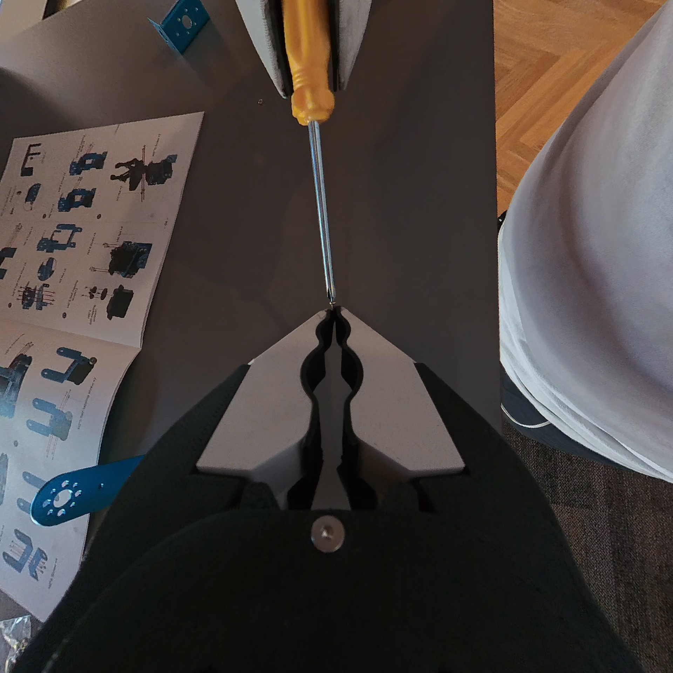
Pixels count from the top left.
The open instruction booklet at (91, 218) appears at a camera distance of 26.7cm.
As for the spot at pixel (627, 362) and the steel shaft at (322, 218), the farther away is the spot at pixel (627, 362).
The distance from the camera to the spot at pixel (193, 294) is 21.5cm.
Seen from the camera, the spot at pixel (111, 134) lies further off than the dark grey table at (400, 182) by about 10.2cm.
The flat blue bracket at (73, 495) lies at roughly 15.2cm from the camera.
The camera is separated from the spot at pixel (62, 97) by 32.1cm.
In camera coordinates, the spot at pixel (614, 607) has a depth of 89.1cm.
The spot at pixel (522, 244) sits 20.6cm from the camera.
